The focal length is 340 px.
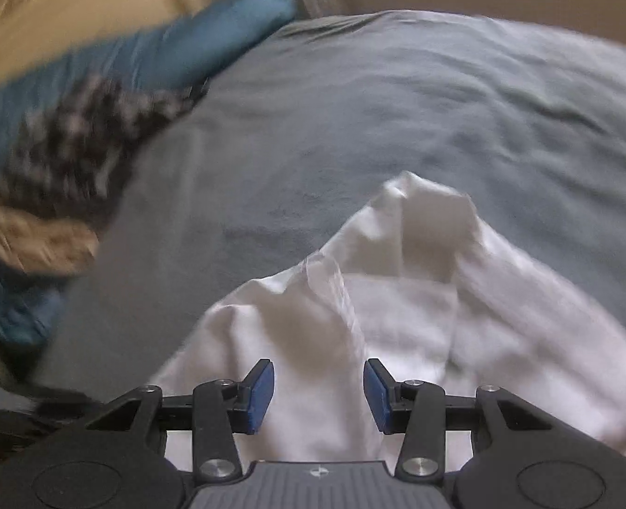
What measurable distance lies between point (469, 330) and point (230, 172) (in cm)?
33.9

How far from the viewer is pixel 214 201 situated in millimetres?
400

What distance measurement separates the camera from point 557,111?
322mm

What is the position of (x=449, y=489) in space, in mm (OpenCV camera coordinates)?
(25, 43, 50)

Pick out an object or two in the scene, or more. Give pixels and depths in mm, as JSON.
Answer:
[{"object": "dark checked cloth", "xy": [76, 152], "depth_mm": 461}, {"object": "blue pillow", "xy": [174, 54], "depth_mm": 672}]

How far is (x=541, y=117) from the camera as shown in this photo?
0.323 m

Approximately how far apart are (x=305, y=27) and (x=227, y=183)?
0.673 meters

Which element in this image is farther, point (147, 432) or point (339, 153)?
point (339, 153)

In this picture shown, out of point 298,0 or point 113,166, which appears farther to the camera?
point 298,0

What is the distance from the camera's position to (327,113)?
0.444 meters

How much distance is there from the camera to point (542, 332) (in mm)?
186

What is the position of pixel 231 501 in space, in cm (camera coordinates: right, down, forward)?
(-1.4, 4.1, 4.6)

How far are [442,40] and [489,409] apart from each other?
0.665 meters

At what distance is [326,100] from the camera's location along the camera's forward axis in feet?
1.548

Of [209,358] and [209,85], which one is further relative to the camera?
[209,85]

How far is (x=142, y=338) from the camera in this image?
0.306 meters

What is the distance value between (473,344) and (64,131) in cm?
61.5

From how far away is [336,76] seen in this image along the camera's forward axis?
520mm
